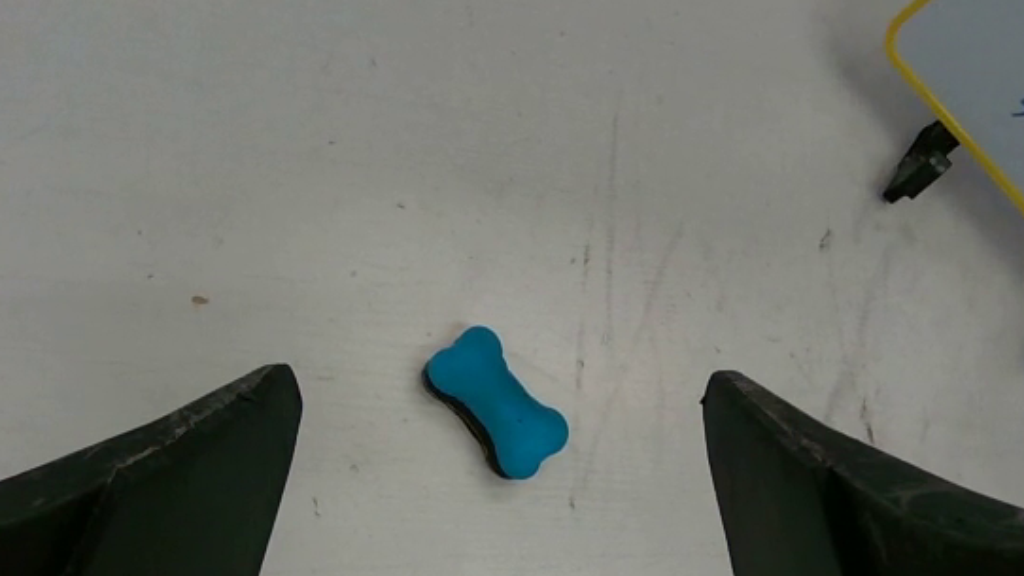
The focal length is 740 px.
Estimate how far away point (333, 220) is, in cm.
36.6
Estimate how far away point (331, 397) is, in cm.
34.5
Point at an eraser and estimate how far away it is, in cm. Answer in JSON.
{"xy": [495, 403], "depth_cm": 34.4}
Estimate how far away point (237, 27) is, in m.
0.38
